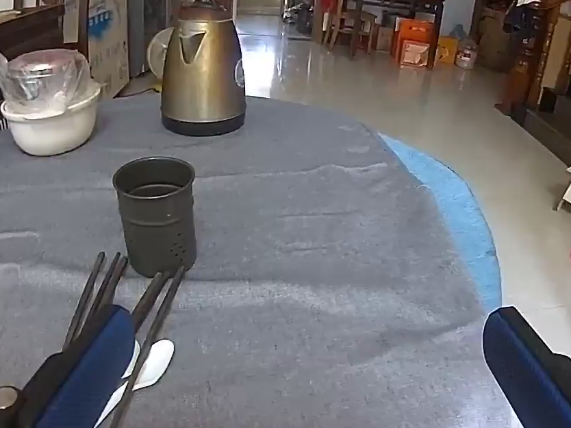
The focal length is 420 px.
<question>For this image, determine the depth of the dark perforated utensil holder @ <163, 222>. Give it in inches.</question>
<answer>Roughly 14.6 inches.</answer>
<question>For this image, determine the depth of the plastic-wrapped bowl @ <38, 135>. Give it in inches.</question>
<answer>Roughly 22.3 inches.</answer>
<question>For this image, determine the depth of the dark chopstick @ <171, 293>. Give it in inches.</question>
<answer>Roughly 15.0 inches.</answer>
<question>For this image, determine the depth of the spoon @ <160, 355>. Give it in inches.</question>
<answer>Roughly 12.6 inches.</answer>
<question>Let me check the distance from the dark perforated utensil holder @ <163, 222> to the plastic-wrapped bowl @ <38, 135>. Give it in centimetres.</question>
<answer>Roughly 36.8 centimetres.</answer>
